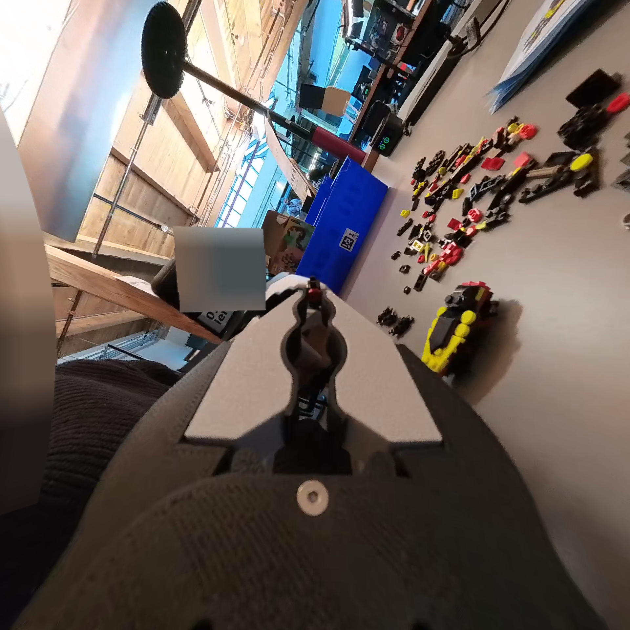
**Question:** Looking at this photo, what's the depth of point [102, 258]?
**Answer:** I'd say 375.6 cm.

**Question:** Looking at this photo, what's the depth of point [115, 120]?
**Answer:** Roughly 211.3 cm from the viewpoint.

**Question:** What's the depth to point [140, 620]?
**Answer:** I'd estimate 3.7 cm.

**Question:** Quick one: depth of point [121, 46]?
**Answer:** About 199.3 cm from the camera.

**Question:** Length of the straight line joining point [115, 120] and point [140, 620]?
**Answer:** It's about 305.3 cm.

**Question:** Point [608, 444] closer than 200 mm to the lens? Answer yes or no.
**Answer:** yes

